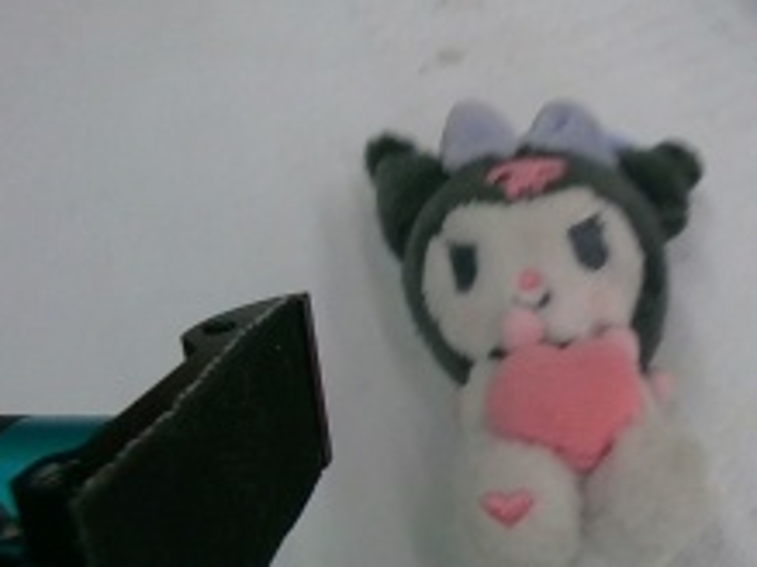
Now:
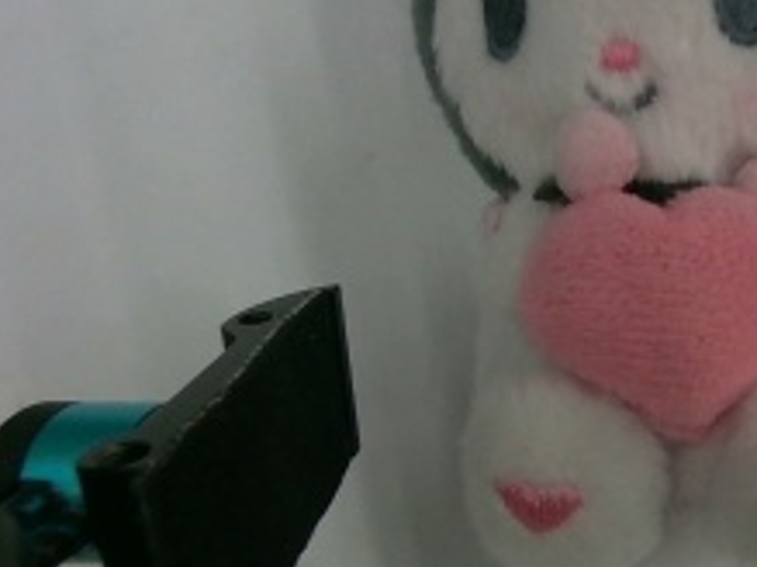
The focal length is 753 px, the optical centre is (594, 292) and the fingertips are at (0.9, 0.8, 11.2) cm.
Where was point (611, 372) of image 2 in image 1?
[542, 429]
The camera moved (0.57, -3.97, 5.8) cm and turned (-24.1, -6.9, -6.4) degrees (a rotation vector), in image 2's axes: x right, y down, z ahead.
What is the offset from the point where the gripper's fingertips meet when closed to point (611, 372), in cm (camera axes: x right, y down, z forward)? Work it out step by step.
In image 1: (542, 429)
Lens distortion: small
With the camera's turn undone = (542, 429) rotated by (24.1, 6.9, 6.4) degrees = (637, 106)
Shift in y = 106 − 372 = -266 px
Pixels from centre = 106 − 292 = -186 px
Depth = (focal length × move down − pixels from centre × move ahead) ÷ shift = (753 × (-3.97) − (-186) × 5.8) ÷ (-266) = (-2989.41 − (-1078.8)) ÷ (-266) = -1910.61 ÷ (-266) = 7.2 cm
Right of the camera = (x − centre x) × depth ÷ focal length = (611 − 594) × 7.2 ÷ 753 = 0.2 cm
Down from the camera = (y − centre y) × depth ÷ focal length = (372 − 292) × 7.2 ÷ 753 = 0.8 cm
Offset = (right, down, depth) − fingertips = (0.2, 0.8, 7.2) − (0.9, 0.8, 11.2) = (-0.7, 0.0, -4.0) cm
Would the fingertips close on that exact spot? maybe
